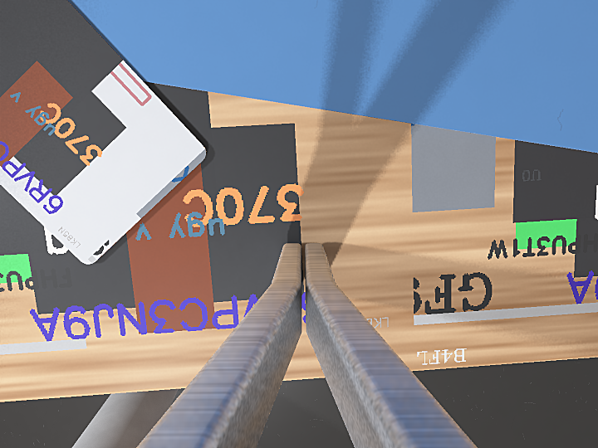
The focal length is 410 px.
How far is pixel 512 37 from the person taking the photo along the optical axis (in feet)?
0.416

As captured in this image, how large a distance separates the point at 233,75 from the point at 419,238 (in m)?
0.079

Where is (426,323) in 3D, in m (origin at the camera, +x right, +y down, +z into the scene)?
(0.044, 0.034, 0.141)

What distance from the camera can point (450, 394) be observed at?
0.835 meters

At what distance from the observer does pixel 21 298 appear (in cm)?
13.4

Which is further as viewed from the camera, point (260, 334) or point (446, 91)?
point (446, 91)

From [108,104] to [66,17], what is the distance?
2.7 centimetres

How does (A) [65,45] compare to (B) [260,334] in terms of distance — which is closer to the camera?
(B) [260,334]

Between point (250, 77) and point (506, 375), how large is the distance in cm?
90.3

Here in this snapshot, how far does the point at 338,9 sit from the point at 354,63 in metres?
0.016

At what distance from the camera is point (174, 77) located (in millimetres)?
124

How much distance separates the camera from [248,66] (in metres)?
0.125

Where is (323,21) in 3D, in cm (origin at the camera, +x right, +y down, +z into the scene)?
(0.7, -6.1, 12.4)

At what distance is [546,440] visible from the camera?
0.861 m

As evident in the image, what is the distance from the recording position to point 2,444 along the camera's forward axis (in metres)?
0.810

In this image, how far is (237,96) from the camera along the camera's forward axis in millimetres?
127

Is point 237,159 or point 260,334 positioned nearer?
point 260,334

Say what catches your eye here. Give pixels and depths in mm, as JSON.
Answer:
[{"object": "card", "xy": [81, 129], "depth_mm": 125}]
